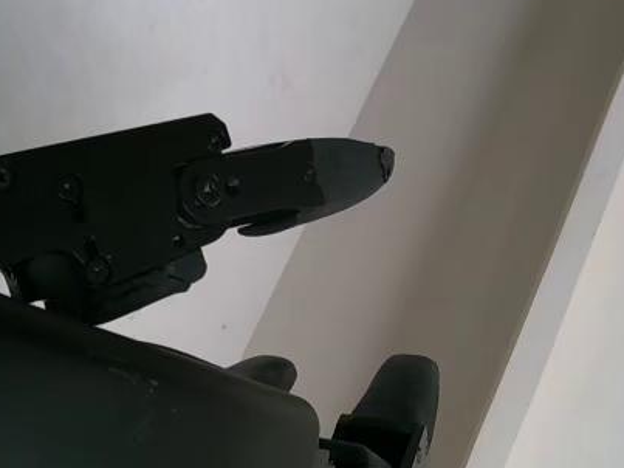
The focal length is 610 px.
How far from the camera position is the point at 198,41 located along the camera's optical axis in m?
0.370

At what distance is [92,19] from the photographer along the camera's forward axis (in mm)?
290

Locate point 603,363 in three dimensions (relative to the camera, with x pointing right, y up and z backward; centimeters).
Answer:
(28.1, -12.5, -60.3)

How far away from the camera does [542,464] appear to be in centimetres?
58.2

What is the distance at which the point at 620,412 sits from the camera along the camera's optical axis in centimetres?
60.4

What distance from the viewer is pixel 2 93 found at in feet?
0.846

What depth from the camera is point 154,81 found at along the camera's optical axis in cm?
35.0

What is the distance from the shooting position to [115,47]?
312 millimetres

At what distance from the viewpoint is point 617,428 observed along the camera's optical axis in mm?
602

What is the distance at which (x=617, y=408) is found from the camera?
60.3 centimetres

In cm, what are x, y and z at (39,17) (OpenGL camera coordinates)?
(-12.0, 9.5, -26.1)
